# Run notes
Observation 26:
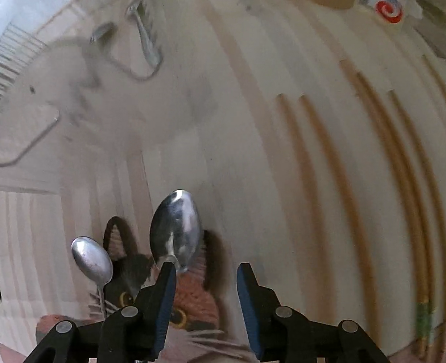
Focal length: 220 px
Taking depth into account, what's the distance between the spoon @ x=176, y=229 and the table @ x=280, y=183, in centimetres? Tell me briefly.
Somewhere around 6.0 cm.
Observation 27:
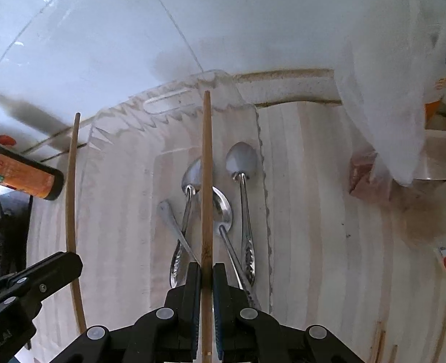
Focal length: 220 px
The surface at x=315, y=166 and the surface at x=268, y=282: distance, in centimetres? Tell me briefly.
It comes to 13.0 cm.
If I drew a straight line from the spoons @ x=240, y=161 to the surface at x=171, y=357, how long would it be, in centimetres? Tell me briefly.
About 21.0 cm, straight-line.
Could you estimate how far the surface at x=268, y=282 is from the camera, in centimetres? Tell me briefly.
20.2 cm from the camera.
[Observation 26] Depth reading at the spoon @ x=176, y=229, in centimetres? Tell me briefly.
Estimated at 11.3 cm.
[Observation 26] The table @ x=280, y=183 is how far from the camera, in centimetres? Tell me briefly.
11.7 cm or so.
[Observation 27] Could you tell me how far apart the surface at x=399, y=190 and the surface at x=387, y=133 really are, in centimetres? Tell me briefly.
It's about 7.9 cm.
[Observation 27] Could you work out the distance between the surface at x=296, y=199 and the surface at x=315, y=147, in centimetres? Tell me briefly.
About 6.4 cm apart.
